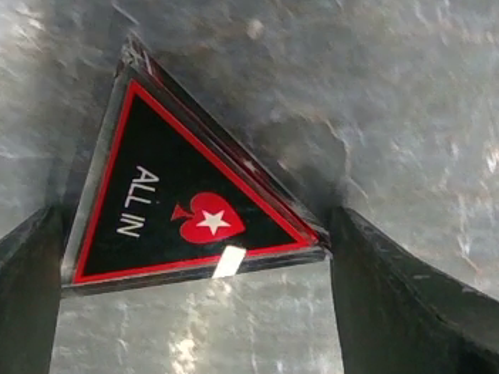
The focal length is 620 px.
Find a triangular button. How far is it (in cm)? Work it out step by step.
Location: (186, 212)
Edge pixels: (94, 160), (318, 225)
Apparent size = √((318 − 94)² + (225 − 160)²) = 233 px
True size ≈ 5.6 cm
Distance = focal length × true size / apparent size = 620 × 5.6 / 233 = 14.9 cm
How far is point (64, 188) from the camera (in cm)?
14.5
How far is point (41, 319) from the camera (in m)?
0.115
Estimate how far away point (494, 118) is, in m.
0.135
